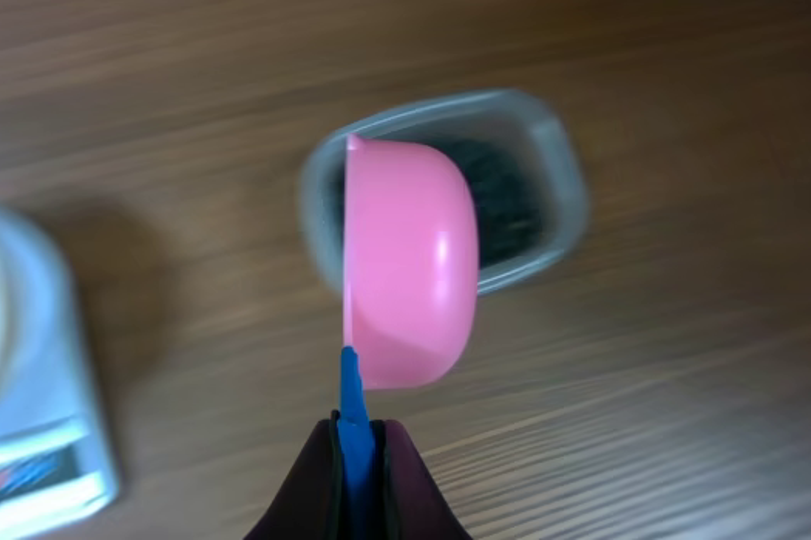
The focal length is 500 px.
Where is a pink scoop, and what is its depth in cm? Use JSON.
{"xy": [413, 247], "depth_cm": 12.2}
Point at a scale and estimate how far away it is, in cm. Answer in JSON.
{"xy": [17, 479], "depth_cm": 30.7}
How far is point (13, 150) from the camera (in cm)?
35.7
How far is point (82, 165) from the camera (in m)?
0.36
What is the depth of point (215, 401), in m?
0.34
